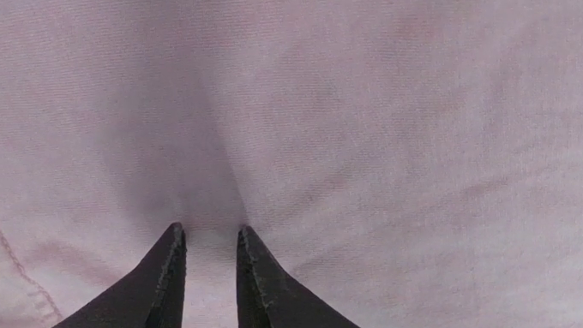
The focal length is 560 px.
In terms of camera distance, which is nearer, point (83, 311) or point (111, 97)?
point (83, 311)

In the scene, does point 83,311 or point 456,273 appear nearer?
point 83,311

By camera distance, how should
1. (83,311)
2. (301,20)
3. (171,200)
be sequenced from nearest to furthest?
1. (83,311)
2. (301,20)
3. (171,200)

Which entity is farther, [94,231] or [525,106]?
[94,231]

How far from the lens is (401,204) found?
14.2 cm

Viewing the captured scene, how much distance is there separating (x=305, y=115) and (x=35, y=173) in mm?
73

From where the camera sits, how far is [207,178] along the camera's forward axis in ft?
0.454

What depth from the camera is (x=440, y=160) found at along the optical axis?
135 millimetres

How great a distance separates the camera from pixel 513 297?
15.6 centimetres

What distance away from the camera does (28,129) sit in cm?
13.2

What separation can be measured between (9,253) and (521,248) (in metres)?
0.140

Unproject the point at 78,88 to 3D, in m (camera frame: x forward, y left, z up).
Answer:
(0.126, 0.051, 0.018)

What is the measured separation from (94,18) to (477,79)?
83 millimetres

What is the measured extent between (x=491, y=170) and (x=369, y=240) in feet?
0.111

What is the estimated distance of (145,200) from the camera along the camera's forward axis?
0.469 ft

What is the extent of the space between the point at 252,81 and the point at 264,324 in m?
0.059

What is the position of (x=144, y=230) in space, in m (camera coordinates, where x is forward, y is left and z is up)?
(0.148, 0.040, -0.018)

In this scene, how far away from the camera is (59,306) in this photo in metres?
0.164

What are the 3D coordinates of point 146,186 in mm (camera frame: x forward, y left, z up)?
(141, 38, -6)

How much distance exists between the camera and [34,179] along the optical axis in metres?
0.141

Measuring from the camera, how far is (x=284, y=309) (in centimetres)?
8.7

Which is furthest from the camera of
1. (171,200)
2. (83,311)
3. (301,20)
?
(171,200)

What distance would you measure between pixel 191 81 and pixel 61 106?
33mm
